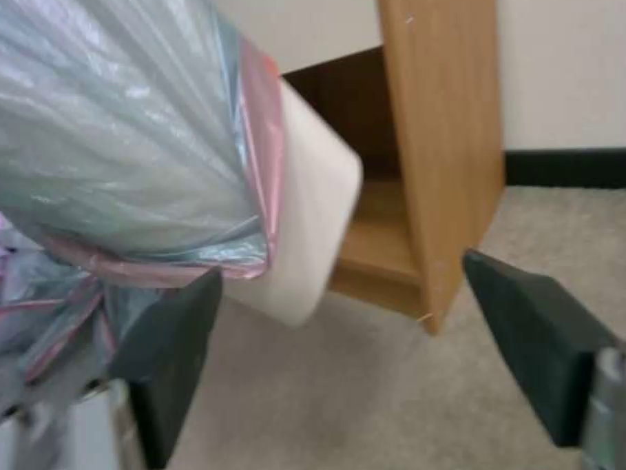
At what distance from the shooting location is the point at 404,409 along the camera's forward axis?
1.280 feet

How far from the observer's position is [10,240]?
73.6cm

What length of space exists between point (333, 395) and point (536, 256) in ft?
1.110

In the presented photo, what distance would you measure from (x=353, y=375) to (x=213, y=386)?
0.229m

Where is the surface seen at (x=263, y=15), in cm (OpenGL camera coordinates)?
(-6.3, 20.9, -42.8)

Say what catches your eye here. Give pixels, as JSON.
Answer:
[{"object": "trash can", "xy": [310, 218]}, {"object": "bag", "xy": [118, 129]}]

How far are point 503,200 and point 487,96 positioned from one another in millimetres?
158

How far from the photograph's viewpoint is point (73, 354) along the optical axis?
0.701 m

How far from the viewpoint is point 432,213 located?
16.60 inches

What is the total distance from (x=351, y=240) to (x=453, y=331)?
0.612 feet

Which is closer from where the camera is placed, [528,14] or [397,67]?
[397,67]

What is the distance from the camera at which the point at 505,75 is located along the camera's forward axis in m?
0.602

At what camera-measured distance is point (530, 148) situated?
24.60 inches

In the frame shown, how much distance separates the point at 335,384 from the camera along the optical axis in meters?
0.451

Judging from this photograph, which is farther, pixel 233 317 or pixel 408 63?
pixel 233 317

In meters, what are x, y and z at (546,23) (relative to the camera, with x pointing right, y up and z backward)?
(0.378, 0.257, -0.534)

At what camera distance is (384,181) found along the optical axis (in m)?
0.649

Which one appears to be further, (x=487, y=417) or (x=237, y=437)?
(x=237, y=437)
